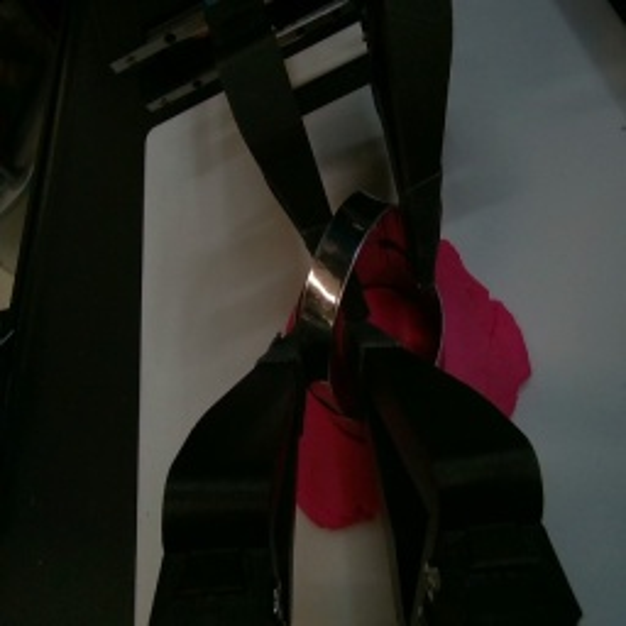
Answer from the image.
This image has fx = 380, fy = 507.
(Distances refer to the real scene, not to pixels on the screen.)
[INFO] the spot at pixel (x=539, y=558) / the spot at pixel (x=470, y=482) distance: 15 millimeters
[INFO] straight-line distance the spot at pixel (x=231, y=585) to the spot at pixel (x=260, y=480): 14 millimeters
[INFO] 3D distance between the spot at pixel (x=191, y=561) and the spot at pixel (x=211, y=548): 4 millimeters
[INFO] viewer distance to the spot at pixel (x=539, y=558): 67 millimeters
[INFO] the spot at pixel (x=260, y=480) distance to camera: 72 millimeters
